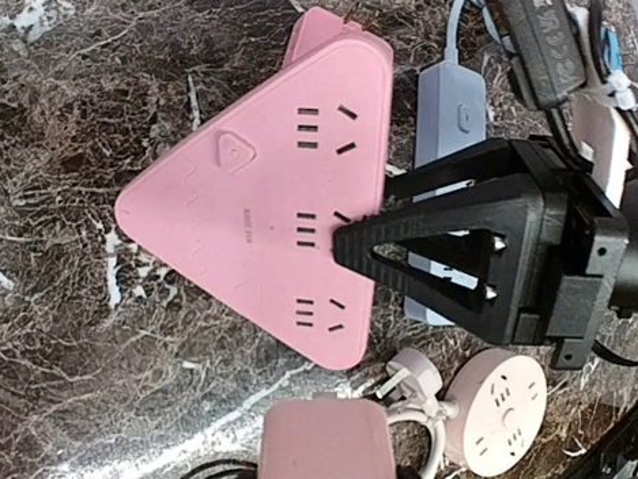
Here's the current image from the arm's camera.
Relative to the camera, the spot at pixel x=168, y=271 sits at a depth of 235 mm.
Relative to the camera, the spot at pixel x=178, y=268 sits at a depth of 203 mm.
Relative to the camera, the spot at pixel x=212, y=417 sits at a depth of 247 mm.
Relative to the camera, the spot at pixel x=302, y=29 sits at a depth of 251 mm.
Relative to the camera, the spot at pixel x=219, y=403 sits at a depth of 248 mm.
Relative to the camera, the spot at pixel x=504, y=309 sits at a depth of 162 mm.
